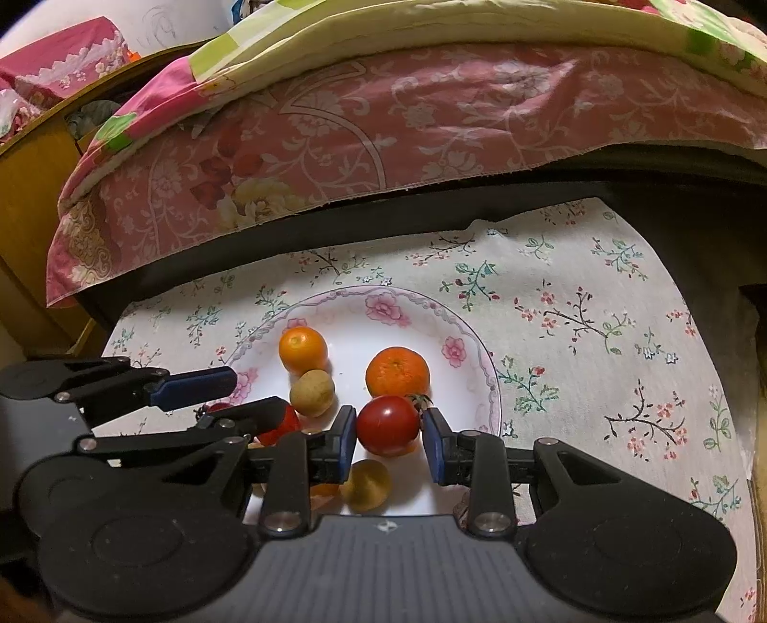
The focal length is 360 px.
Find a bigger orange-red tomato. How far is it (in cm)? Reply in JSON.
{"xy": [387, 422], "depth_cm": 13.2}
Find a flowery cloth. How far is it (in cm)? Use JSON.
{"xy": [587, 329], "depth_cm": 20.9}
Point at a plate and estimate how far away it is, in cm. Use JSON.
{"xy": [360, 321], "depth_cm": 24.2}
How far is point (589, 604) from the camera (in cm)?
3.3
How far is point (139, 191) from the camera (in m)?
0.283
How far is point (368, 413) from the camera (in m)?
0.136
